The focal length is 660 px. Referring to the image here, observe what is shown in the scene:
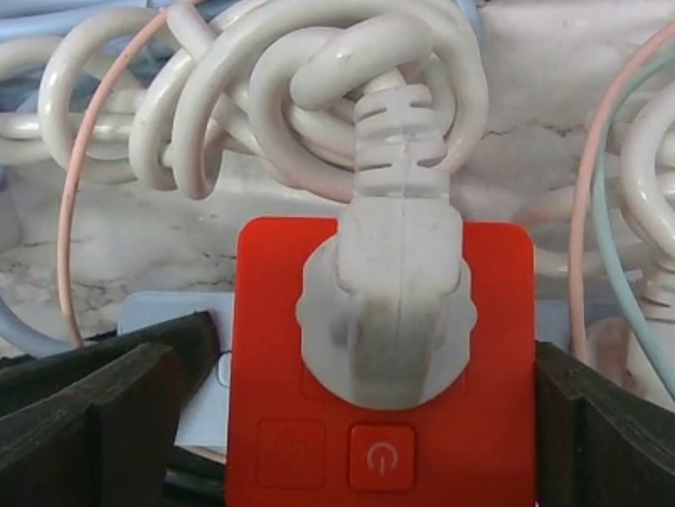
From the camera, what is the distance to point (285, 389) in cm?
12.8

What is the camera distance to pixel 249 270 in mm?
132

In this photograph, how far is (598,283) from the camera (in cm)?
19.1

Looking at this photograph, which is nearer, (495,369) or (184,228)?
(495,369)

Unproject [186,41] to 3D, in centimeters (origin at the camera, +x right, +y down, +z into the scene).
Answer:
(-3.4, -4.8, 15.2)

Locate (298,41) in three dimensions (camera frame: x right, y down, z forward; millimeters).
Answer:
(-8, -42, 132)

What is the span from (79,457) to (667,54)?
6.75 inches

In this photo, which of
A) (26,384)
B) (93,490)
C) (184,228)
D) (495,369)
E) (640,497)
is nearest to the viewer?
(640,497)

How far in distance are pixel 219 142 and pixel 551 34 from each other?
10.4 cm

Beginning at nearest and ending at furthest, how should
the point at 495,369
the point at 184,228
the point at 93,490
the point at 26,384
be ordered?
the point at 93,490 → the point at 495,369 → the point at 26,384 → the point at 184,228

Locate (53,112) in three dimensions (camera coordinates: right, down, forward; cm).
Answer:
(-7.1, -3.6, 17.0)

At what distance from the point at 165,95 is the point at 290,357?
0.072 meters

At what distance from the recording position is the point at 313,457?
0.415ft

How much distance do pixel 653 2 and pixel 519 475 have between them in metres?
0.141

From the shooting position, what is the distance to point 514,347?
127mm

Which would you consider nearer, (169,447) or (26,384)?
(169,447)

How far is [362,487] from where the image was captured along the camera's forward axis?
125 mm

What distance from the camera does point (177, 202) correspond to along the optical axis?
0.802ft

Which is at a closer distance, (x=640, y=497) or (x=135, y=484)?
(x=640, y=497)

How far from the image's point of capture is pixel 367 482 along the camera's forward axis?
0.125 meters

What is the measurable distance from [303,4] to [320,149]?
1.15 inches

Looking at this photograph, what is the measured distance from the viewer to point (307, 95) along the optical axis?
0.130m
